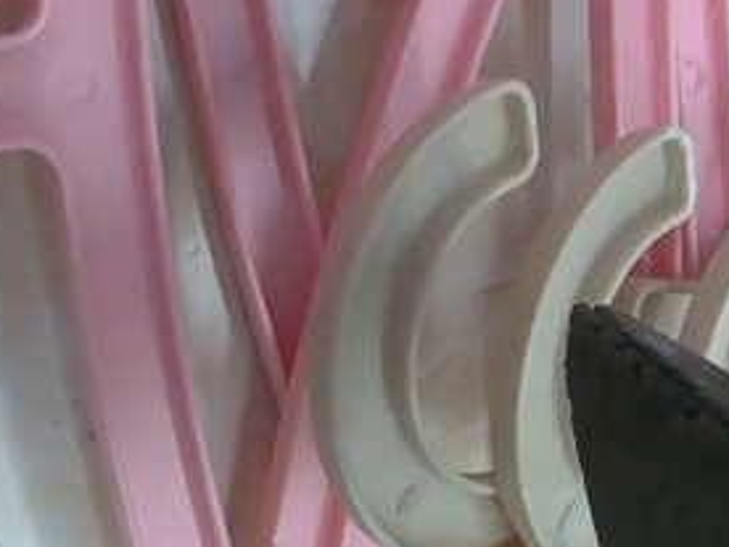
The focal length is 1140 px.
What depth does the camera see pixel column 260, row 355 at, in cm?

20

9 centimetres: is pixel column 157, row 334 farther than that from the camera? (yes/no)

yes

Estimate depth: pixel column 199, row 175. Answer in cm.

19

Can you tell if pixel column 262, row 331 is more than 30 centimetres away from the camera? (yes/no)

no

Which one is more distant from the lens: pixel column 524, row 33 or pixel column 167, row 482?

pixel column 524, row 33

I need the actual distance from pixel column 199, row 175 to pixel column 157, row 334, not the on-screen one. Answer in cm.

3

